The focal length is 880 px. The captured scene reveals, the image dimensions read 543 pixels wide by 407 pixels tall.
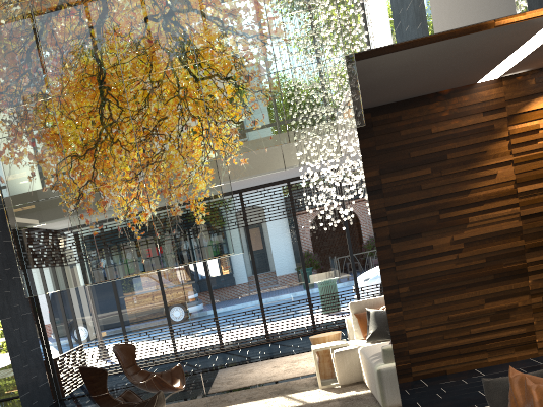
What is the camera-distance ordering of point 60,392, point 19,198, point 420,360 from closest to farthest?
point 19,198 < point 60,392 < point 420,360

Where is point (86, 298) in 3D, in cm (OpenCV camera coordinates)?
(-135, 67, 645)

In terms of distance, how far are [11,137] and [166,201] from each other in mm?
1028

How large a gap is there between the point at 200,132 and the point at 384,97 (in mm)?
3778

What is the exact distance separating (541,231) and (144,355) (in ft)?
15.6

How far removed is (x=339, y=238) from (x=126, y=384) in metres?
1.88

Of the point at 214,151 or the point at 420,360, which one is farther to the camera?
the point at 420,360

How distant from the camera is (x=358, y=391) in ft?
21.0

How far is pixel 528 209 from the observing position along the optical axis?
30.9 ft

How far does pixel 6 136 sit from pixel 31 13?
0.72 meters

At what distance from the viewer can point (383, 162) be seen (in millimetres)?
9427

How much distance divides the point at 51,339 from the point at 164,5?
8.06 ft

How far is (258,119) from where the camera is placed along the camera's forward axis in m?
5.58

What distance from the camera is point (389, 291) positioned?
369 inches

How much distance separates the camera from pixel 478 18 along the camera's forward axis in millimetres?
6538

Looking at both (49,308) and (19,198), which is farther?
(49,308)

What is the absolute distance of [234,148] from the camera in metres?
5.57

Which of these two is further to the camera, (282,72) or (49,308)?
(49,308)

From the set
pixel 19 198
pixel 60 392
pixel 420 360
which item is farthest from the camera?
pixel 420 360

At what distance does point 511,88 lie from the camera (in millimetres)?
9467

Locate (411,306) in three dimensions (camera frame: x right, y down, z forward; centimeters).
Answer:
(146, 106, 935)

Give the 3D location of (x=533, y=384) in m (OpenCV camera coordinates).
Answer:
(1.25, 0.85, 4.22)

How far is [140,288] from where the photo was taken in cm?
645
